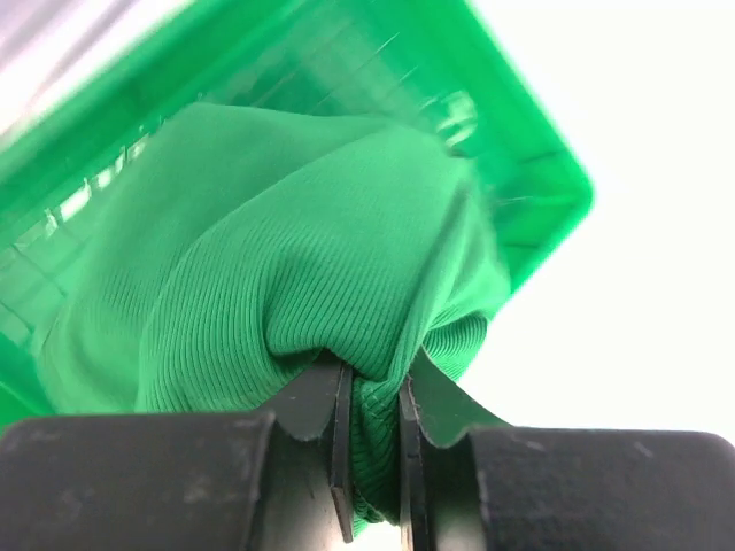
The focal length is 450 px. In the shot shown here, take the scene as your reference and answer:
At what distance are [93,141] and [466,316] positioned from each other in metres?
0.22

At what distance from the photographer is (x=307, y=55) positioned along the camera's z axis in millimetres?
284

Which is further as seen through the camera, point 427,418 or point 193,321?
point 193,321

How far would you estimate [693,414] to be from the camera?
16.19 inches

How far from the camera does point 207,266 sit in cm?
11.3

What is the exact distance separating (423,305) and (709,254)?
1.362ft

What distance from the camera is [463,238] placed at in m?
0.13

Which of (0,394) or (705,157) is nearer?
(0,394)

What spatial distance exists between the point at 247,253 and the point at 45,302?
0.22 metres

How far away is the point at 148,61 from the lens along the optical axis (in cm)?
21.6

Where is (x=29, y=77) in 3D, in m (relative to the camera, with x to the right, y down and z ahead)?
(-0.191, -0.110, 0.246)

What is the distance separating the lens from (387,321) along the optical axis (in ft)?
0.33

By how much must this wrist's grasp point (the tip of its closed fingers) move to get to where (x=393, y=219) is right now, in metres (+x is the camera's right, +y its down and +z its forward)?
(0.004, -0.034, -0.034)

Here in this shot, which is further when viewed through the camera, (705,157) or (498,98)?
(705,157)

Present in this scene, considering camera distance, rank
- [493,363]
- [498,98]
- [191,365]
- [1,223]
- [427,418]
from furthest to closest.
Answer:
[493,363], [498,98], [1,223], [191,365], [427,418]

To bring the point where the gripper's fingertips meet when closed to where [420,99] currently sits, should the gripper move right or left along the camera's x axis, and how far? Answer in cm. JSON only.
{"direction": "right", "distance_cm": 3.2}

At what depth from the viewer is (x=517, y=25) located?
32.6cm

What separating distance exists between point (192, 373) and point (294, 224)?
0.04m

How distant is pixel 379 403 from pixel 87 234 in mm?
241

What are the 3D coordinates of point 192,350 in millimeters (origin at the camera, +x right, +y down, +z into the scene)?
(-42, 17, 105)

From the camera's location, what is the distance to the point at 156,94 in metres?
0.25

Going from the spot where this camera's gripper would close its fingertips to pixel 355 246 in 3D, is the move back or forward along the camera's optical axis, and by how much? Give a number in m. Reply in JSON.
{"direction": "back", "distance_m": 0.040}

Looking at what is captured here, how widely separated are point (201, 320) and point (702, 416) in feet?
1.57

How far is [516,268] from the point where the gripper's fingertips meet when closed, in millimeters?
174

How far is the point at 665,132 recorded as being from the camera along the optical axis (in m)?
0.37

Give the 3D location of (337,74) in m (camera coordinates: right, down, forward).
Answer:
(-0.024, -0.132, 0.291)

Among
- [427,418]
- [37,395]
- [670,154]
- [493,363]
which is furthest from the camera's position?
[670,154]
